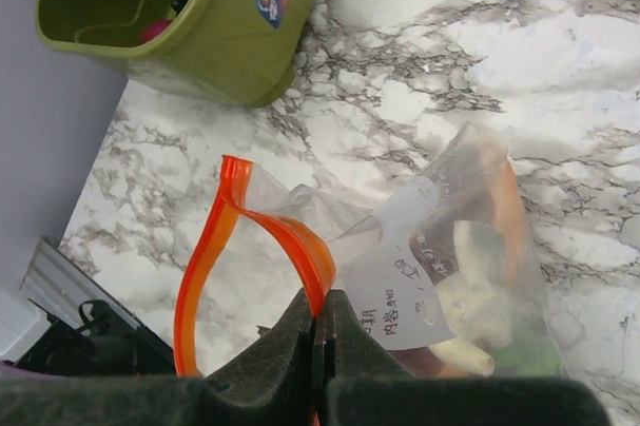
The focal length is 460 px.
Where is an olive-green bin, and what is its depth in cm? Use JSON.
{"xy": [219, 57], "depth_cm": 43.1}
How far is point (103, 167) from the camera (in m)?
0.68
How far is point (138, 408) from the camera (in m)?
0.03
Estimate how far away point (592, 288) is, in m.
0.35
